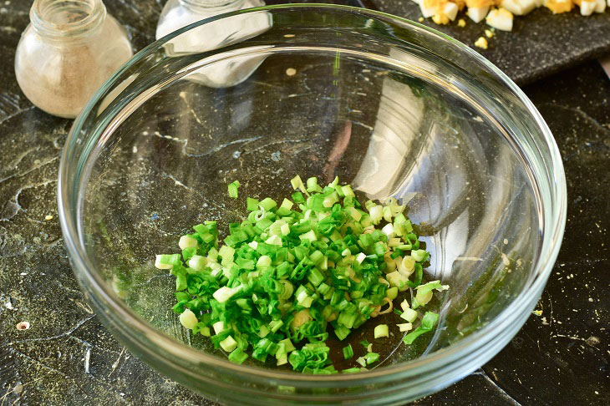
What does the chopped green onion at (297, 274) measure across in meters? Digits only.
=> 0.110
Tell me the distance from the viewpoint to the chopped green onion at (297, 274). In meters, please. Digits only.
=> 0.513
